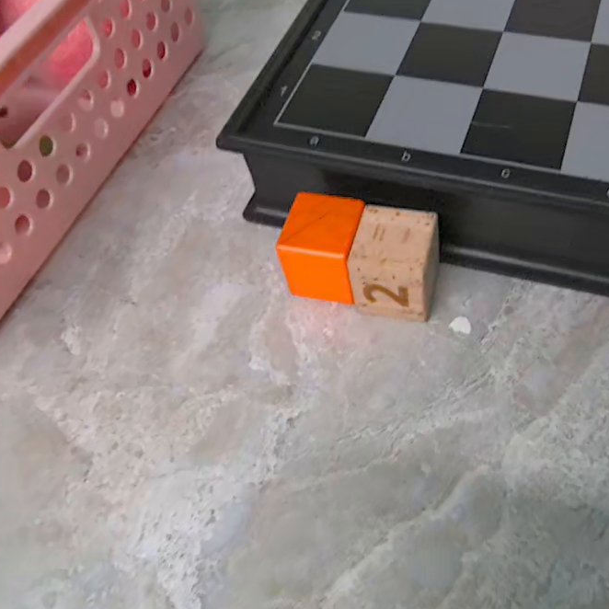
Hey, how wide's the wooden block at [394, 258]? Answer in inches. 1.3
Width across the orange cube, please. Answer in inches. 1.1
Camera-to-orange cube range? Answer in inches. 9.5
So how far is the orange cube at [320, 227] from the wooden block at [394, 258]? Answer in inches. 1.3
